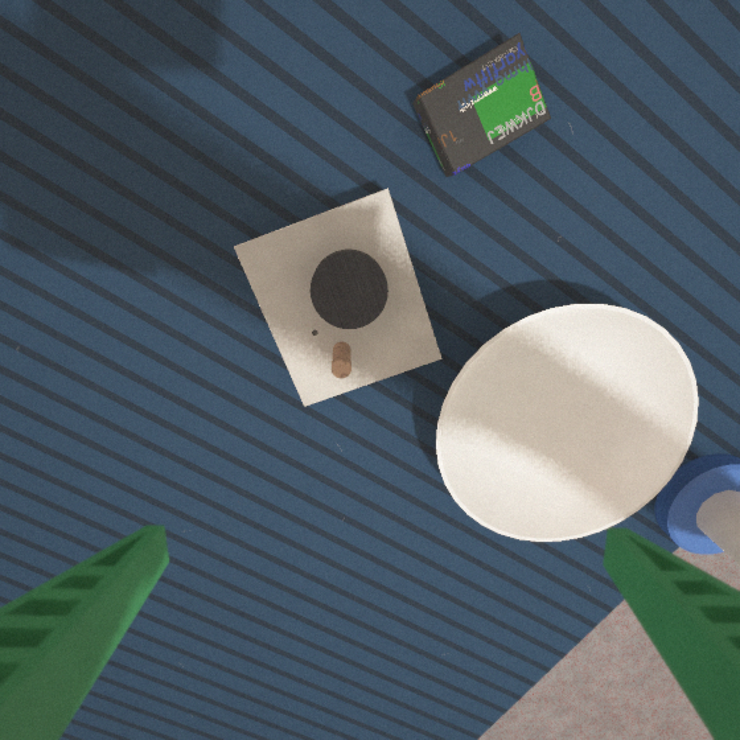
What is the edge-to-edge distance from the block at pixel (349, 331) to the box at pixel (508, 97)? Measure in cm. 3.9
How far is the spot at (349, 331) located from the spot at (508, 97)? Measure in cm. 16.8
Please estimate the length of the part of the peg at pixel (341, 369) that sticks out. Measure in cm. 3.8
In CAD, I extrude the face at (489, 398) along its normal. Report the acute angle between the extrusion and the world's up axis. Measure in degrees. 7
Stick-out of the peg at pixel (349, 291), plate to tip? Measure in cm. 1.4
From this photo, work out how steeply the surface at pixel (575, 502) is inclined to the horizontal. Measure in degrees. 52
